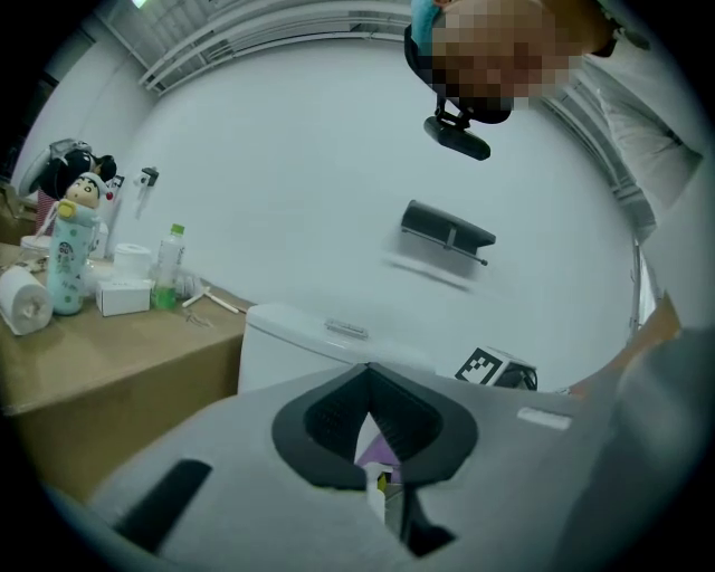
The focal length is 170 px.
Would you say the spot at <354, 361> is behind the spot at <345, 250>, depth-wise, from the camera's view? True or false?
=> false
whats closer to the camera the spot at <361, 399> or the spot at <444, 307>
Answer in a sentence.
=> Comparing the spot at <361, 399> with the spot at <444, 307>, the nearer to the camera is the spot at <361, 399>.
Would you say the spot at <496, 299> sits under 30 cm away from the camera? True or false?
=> false
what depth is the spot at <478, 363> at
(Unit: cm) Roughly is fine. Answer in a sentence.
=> The estimated depth of the spot at <478, 363> from the camera is 18 cm.
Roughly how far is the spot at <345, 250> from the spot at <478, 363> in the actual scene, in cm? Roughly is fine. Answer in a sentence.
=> The direct distance between the spot at <345, 250> and the spot at <478, 363> works out to 45 cm.
